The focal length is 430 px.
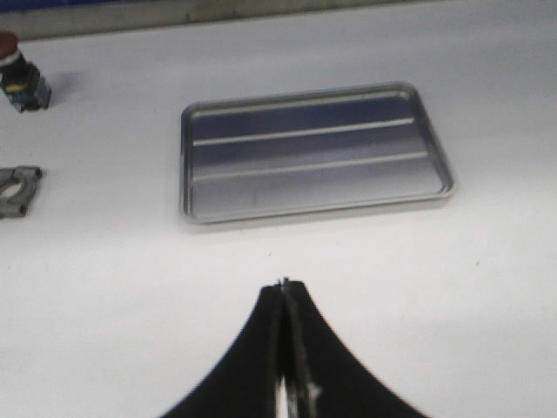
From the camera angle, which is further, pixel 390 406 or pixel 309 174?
pixel 309 174

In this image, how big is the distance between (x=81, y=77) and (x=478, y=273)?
44.1 centimetres

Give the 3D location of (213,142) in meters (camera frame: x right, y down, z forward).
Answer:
(-0.060, -0.054, 0.411)

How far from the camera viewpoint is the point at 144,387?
11.37 inches

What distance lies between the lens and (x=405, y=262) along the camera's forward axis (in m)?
0.33

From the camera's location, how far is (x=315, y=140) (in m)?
0.41

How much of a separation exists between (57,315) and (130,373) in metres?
0.07

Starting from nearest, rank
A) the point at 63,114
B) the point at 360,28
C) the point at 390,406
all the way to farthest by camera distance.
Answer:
the point at 390,406
the point at 63,114
the point at 360,28

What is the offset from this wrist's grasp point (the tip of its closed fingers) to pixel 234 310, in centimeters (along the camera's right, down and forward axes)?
(-3.3, 5.0, 20.0)

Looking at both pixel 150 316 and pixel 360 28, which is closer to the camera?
pixel 150 316

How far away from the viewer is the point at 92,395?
28.8 cm

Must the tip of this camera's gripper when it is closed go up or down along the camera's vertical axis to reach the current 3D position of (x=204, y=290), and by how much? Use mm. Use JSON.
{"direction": "down", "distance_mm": 38}

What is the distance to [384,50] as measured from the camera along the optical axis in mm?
479

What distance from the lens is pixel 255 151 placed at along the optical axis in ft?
1.32

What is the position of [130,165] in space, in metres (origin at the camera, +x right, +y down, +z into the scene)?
(-0.136, -0.031, 0.403)

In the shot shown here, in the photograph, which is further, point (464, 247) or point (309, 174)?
point (309, 174)

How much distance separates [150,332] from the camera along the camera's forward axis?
31.0cm

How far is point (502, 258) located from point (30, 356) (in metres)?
0.35

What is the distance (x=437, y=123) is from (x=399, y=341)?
21.9 centimetres

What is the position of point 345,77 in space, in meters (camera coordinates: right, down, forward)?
(0.074, -0.129, 0.458)

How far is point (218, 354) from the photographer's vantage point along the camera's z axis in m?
0.30

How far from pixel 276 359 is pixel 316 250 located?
26.5 cm

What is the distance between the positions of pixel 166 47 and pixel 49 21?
0.470ft

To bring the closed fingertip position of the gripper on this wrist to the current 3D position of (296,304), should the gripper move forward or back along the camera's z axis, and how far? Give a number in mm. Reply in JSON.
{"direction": "back", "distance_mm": 18}

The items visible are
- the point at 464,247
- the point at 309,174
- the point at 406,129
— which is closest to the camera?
the point at 464,247

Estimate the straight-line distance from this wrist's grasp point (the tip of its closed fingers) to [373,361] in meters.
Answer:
0.20

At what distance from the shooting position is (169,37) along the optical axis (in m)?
0.51
